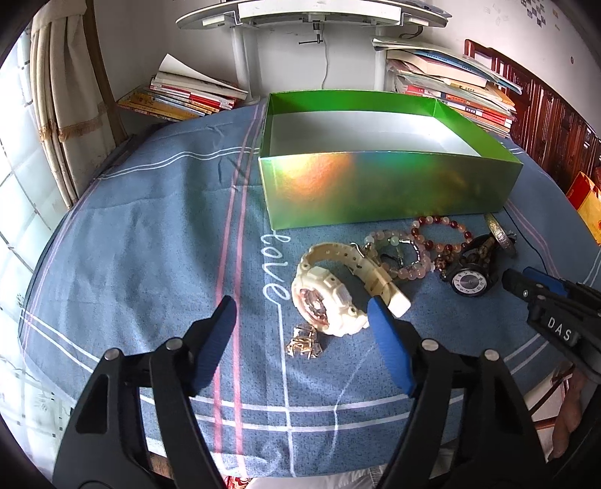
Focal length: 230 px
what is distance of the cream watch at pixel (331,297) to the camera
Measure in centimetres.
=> about 12.0 cm
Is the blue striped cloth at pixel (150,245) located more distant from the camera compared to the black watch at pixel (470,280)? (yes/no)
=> yes
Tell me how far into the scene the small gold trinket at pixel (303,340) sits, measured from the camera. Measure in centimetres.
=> about 13.3 cm
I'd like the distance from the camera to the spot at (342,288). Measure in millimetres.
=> about 123 mm
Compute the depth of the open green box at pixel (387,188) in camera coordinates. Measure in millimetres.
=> about 174 mm
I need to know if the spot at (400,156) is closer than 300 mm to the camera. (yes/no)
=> yes
